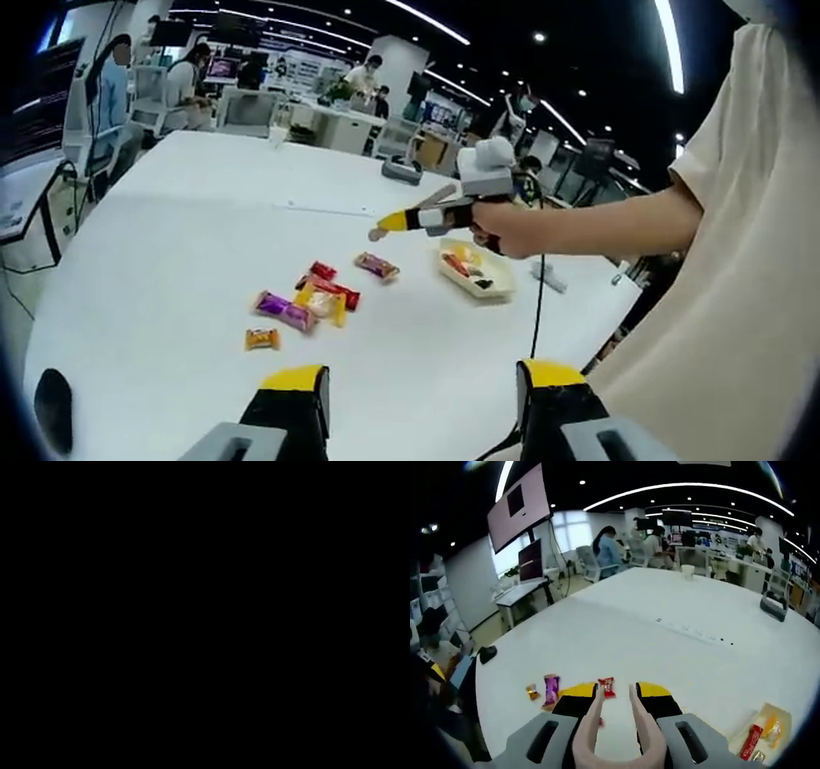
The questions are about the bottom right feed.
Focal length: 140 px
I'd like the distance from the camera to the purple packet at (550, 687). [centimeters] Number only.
22.4

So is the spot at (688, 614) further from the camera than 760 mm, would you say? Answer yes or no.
no

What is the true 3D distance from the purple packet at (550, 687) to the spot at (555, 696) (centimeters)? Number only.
2.5

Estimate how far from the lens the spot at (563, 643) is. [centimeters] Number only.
36.2

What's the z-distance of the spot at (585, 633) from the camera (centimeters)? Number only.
38.8

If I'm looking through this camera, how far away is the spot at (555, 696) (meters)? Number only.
0.208

